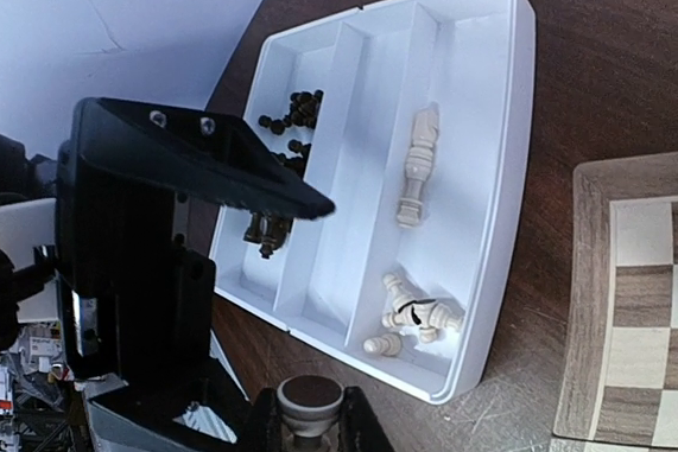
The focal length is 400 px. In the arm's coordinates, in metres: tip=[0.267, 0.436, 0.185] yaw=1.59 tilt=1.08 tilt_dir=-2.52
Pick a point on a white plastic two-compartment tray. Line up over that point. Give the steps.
White plastic two-compartment tray: at (449, 48)
Spot straight below the gripper: (519, 357)
Offset right in the image ≈ -0.007 m
Offset up in the image ≈ 0.224 m
Image right, in the arm's axes = (cos(yaw), sin(yaw)) = (cos(1.59), sin(1.59)) = (-0.019, 1.000)
Image up, in the arm's axes = (-sin(yaw), cos(yaw)) = (-1.000, -0.019)
Move = offset right × image right + offset up × image up = -0.007 × (-0.019, 1.000) + 0.224 × (-1.000, -0.019) = (-0.224, -0.011) m
New position = tip + move = (0.267, 0.436) + (-0.224, -0.011) = (0.043, 0.425) m
Distance to move = √((-0.224)² + (-0.011)²) = 0.224 m
Lined up before moving (within 0.02 m)? 0.224 ≥ 0.02, so no
